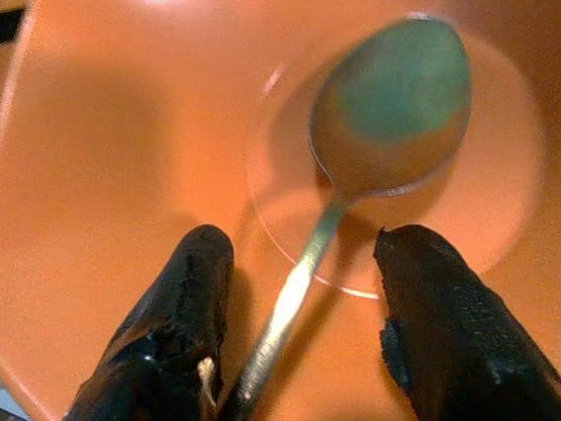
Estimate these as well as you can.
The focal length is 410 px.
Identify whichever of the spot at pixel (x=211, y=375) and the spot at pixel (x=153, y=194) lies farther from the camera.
spot at pixel (x=153, y=194)
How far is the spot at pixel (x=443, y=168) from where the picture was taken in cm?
12.0
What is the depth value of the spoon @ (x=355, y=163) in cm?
11.9
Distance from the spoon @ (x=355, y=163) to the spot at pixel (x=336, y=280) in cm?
3.4
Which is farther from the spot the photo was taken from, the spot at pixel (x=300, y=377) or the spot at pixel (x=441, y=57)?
spot at pixel (x=441, y=57)
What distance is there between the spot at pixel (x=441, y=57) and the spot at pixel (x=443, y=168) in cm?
3.1
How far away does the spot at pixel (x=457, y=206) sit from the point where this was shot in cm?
11.9
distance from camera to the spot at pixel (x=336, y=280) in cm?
12.0
